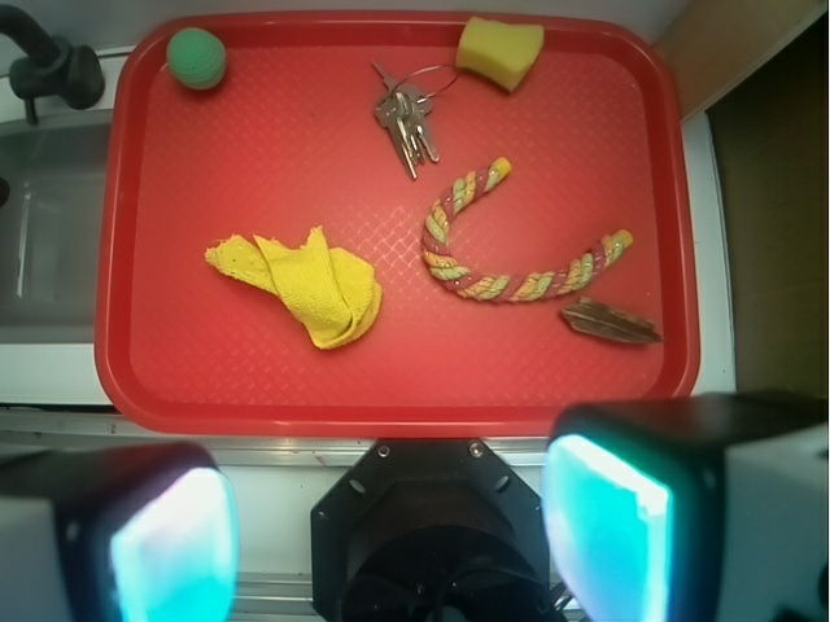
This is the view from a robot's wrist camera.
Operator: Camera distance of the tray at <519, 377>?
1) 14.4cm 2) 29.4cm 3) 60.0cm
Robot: 2
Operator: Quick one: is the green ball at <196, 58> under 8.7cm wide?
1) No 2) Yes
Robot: 2
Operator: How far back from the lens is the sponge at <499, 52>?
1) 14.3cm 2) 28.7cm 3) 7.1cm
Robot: 2
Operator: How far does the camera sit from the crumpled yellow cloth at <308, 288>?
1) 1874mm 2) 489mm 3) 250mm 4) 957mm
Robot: 3
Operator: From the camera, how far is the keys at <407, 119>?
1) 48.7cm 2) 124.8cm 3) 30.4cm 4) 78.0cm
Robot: 3
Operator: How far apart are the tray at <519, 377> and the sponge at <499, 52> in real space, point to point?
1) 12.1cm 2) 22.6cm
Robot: 2
